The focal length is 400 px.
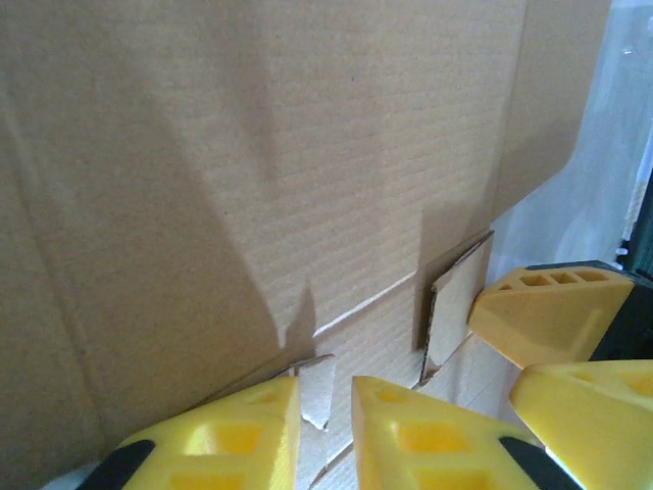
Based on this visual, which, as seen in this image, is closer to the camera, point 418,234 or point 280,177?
point 280,177

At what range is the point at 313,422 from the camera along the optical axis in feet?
0.34

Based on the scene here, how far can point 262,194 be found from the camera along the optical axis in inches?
2.88

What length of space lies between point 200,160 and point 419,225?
7.3 cm

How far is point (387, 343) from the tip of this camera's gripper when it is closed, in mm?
37

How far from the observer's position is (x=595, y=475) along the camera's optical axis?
0.10m

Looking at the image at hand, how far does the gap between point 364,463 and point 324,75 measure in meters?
0.07

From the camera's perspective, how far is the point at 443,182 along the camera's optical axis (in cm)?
12.0

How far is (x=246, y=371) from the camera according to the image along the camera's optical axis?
0.08 metres

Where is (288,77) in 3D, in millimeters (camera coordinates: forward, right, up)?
(70, -6, 30)

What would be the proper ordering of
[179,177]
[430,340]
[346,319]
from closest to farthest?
[179,177] → [346,319] → [430,340]

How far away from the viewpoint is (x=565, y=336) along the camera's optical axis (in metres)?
0.16

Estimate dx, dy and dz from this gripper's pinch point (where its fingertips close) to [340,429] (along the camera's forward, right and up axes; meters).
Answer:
(0.025, 0.005, -0.019)

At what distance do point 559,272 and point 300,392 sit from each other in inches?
5.16

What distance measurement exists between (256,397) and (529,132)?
5.72 inches

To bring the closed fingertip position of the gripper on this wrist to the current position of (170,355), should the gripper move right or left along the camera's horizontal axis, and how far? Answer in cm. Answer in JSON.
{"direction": "left", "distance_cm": 2.7}

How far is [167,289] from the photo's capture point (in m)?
0.07

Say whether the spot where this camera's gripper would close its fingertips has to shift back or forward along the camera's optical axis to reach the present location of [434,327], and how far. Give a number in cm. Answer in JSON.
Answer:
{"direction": "forward", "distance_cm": 4.3}

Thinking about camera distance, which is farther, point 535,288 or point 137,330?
point 535,288

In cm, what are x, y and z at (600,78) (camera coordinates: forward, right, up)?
(20.9, 14.7, 8.9)

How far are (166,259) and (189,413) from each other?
0.03m

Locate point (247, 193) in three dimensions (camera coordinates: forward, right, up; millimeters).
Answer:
(71, -13, 9)

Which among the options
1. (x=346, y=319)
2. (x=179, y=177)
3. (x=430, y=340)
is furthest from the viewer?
(x=430, y=340)

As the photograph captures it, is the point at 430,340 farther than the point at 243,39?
Yes

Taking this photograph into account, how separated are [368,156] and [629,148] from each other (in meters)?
0.34

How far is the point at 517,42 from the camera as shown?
129 mm

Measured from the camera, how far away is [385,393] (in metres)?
0.08
